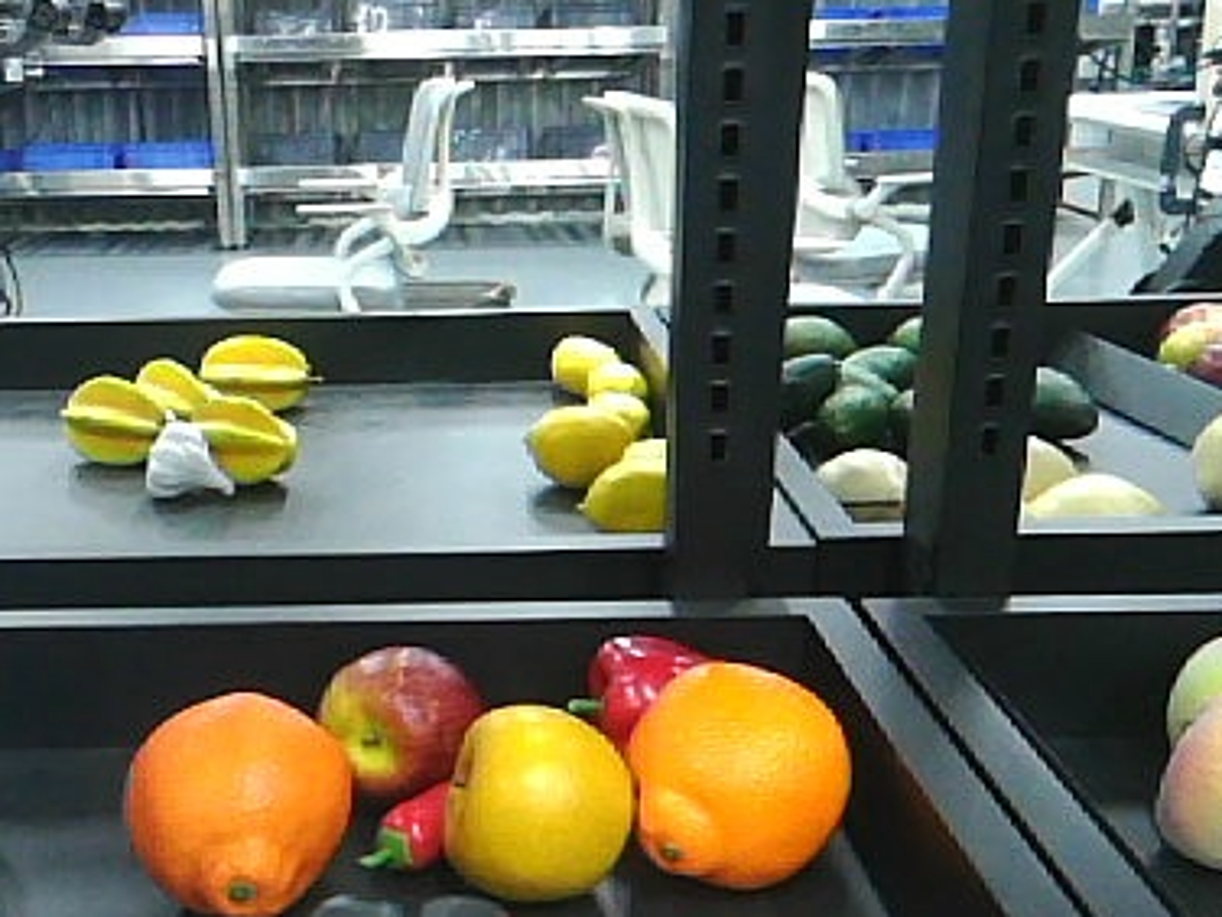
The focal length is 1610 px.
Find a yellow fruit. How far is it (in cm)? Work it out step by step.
Position in the image: (544, 798)
Edge pixels: (537, 707), (537, 902)
Span in pixels = 902 - 707 = 195 px
Real span ~ 8.2 cm
Distance from the camera = focal length * real span / span in pixels = 1610 * 8.2 / 195 = 67.7 cm
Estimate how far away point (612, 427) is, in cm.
123.0
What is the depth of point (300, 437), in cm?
143.4
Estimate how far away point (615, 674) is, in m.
0.771
